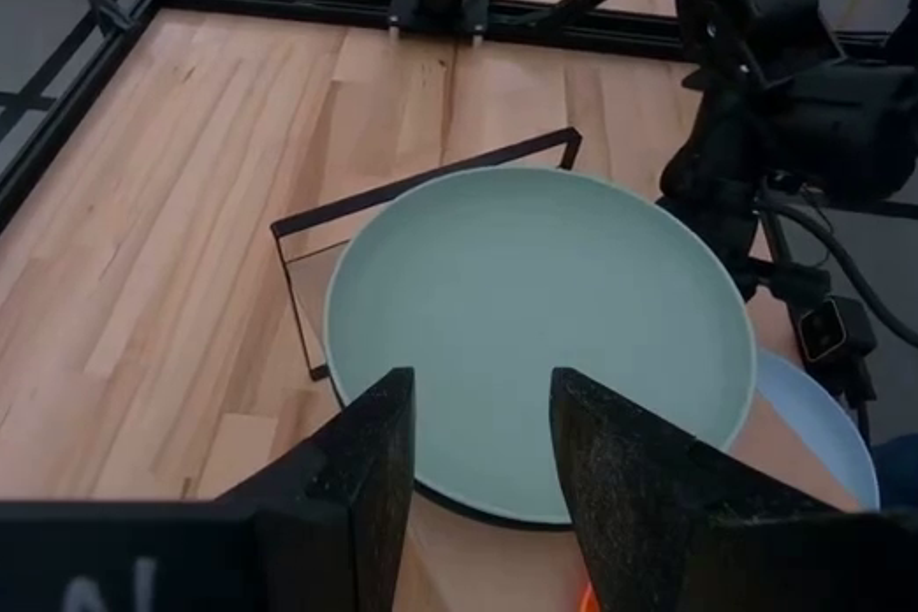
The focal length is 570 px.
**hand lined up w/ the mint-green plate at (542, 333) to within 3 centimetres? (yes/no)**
No.

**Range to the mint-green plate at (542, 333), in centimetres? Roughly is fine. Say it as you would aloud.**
Twenty-eight centimetres.

